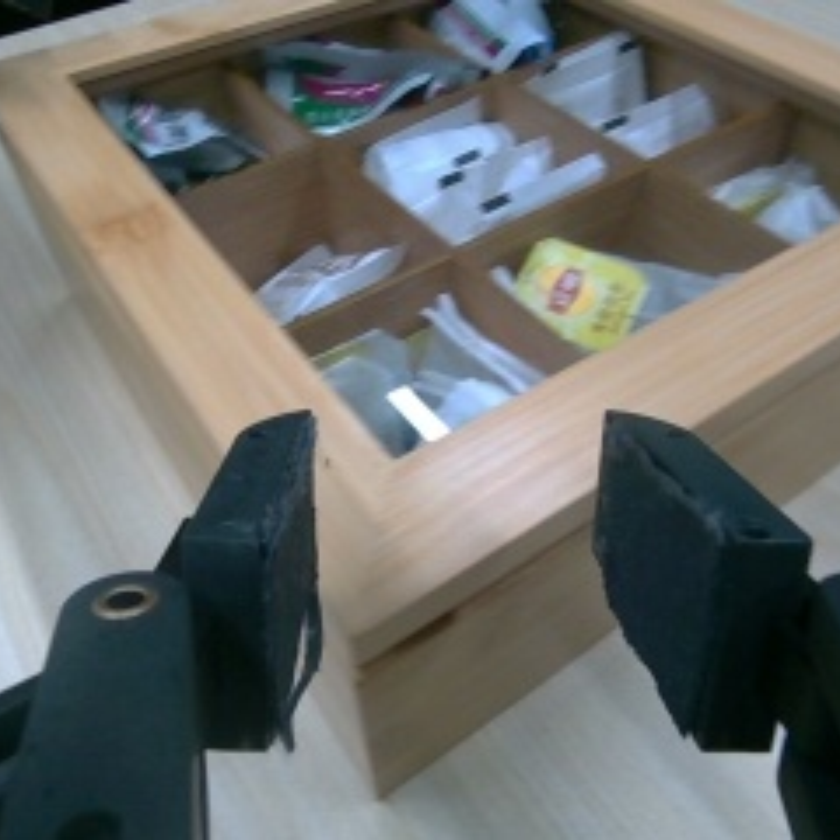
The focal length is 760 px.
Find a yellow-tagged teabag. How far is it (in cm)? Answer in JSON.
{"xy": [579, 288], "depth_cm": 20.2}
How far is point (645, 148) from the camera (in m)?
0.253
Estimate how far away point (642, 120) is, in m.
0.254
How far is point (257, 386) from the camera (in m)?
0.144
